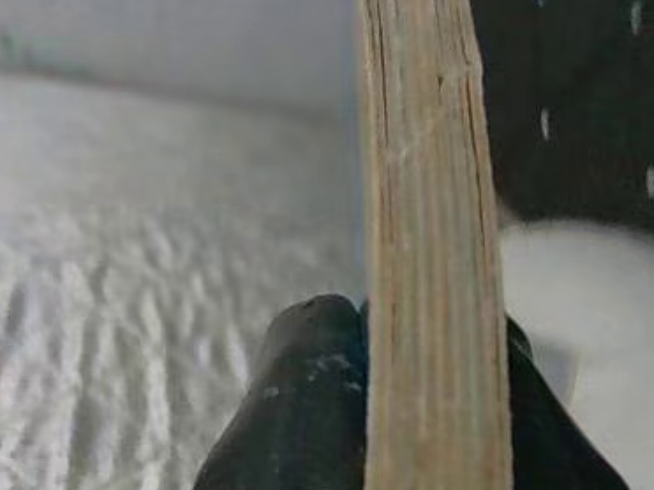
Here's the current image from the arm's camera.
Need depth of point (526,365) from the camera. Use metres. 0.073m.
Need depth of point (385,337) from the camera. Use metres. 0.066m.
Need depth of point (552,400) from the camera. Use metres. 0.072m.
